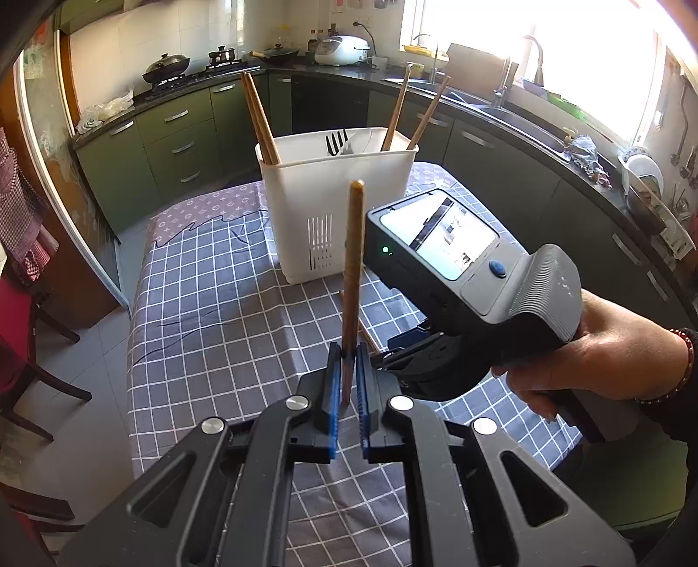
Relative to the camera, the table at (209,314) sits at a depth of two hundred eighty-five millimetres.
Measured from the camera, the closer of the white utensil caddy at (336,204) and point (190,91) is the white utensil caddy at (336,204).
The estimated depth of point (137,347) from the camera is two hundred forty-six millimetres.
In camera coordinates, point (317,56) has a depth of one thousand one hundred seventy-eight millimetres.
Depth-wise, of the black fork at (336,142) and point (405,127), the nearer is the black fork at (336,142).
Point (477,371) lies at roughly one hundred twelve millimetres from the camera.
